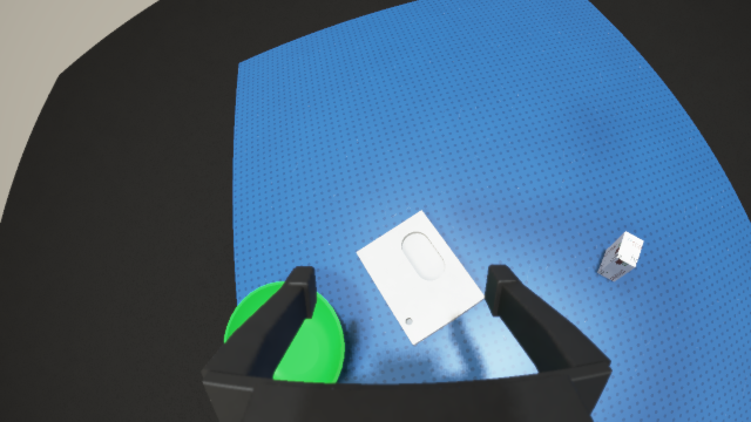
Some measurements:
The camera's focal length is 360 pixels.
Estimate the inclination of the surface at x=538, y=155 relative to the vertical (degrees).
90 degrees
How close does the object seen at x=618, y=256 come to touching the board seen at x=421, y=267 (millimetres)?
128 mm
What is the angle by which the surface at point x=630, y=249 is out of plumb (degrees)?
90 degrees
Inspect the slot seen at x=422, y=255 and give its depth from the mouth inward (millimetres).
6 mm
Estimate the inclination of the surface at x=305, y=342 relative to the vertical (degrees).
90 degrees
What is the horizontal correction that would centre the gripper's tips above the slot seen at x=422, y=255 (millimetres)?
75 mm
